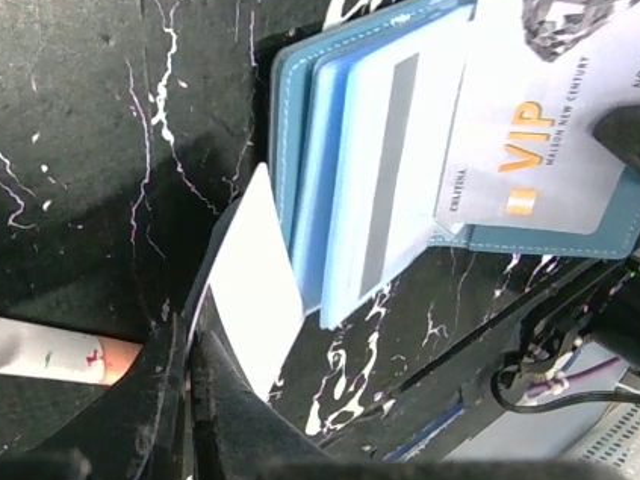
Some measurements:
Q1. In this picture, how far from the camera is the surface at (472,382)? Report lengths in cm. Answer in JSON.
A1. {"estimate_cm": 42.8}

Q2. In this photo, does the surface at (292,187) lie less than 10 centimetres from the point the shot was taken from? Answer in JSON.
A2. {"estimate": false}

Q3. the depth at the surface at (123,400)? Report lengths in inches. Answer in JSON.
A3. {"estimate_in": 3.6}

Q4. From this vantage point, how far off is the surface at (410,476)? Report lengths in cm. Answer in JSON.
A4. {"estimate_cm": 3.4}

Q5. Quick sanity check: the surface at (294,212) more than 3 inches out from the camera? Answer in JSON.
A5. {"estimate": true}

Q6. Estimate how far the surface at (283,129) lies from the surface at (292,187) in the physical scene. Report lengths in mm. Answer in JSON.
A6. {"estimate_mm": 19}

